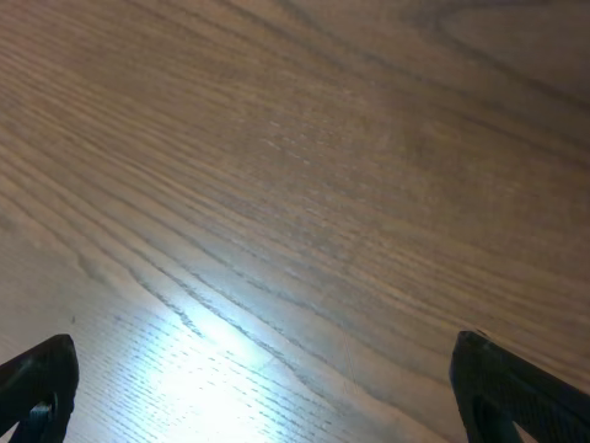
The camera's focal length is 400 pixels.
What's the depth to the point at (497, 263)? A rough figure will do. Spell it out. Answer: Twenty-four centimetres.
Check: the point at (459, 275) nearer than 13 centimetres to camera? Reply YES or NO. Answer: NO.
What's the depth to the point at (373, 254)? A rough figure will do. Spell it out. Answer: Twenty-five centimetres.
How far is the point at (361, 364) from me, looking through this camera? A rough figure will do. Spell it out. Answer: Twenty-five centimetres.
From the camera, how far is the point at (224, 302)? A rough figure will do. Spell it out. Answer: Twenty-seven centimetres.
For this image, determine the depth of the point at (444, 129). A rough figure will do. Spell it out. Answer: Twenty-four centimetres.
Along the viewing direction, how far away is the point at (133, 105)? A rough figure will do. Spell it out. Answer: Twenty-eight centimetres.
